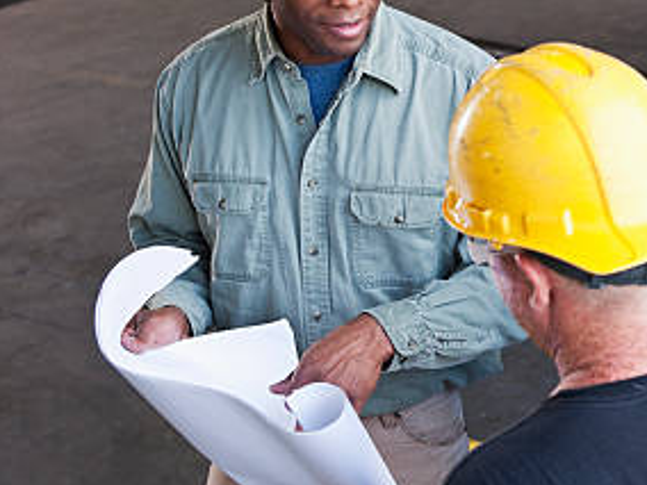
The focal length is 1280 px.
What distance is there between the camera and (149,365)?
1946 millimetres

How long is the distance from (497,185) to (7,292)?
4.22 m

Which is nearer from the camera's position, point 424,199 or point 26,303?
point 424,199

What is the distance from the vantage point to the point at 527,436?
55.2 inches

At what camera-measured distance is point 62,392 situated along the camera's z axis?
4756 mm

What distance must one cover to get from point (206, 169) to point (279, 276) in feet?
0.82

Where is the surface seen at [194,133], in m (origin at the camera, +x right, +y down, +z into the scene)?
(-0.25, -0.21, 2.50)

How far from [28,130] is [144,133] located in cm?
68

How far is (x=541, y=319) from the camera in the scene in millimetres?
1528

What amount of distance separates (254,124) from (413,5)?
6.62m

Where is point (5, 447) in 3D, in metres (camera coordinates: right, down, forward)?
(-1.05, 0.68, 4.46)

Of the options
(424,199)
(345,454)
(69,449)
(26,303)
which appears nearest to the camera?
(345,454)

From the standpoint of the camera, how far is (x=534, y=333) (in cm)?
156

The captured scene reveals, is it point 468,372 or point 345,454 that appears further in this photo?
point 468,372

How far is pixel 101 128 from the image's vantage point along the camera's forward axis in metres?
7.14

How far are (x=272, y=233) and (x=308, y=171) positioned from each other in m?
0.14

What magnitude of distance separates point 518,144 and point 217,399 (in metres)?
0.63

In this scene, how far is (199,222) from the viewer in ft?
8.55

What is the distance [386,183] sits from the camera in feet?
7.86

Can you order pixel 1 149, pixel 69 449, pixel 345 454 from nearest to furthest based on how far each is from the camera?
pixel 345 454
pixel 69 449
pixel 1 149

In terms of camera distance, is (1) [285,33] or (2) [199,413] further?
(1) [285,33]

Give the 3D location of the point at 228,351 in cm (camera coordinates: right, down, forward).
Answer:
(-16, 18, 220)

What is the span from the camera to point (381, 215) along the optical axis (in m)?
2.40
